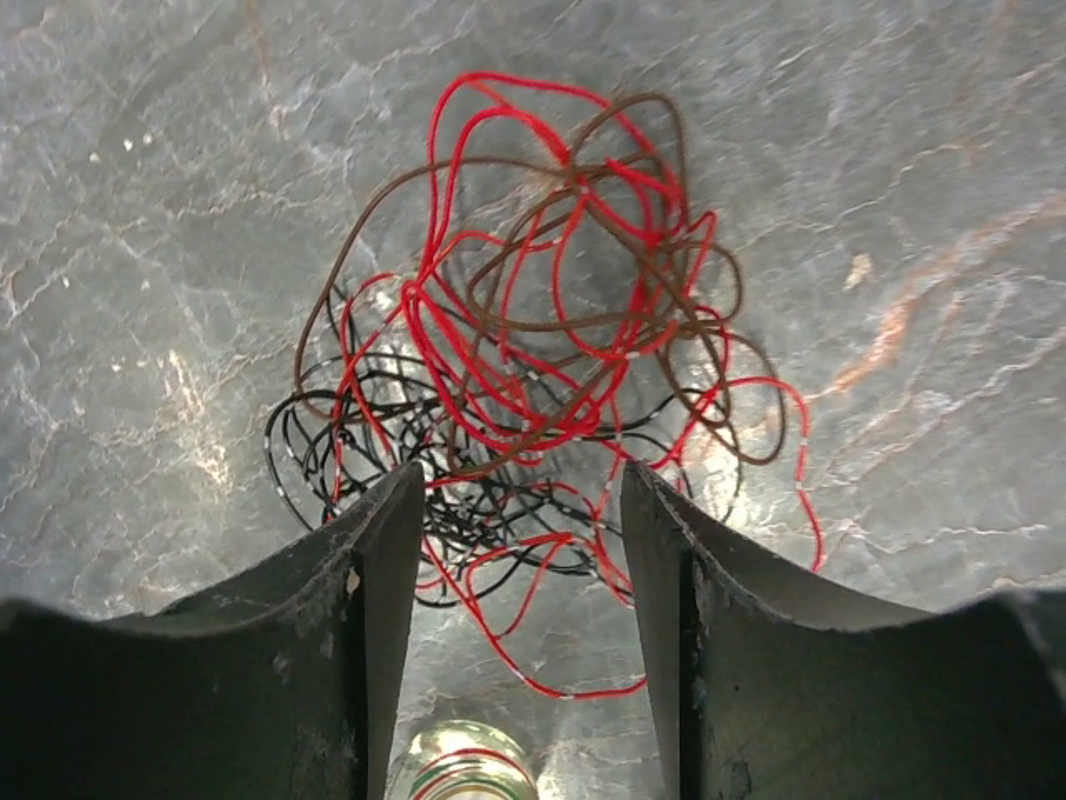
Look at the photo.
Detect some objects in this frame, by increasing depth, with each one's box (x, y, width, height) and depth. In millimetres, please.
- brown wire: [293, 92, 493, 386], 195 mm
- red wire: [336, 72, 488, 628], 214 mm
- black wire: [265, 350, 413, 258], 229 mm

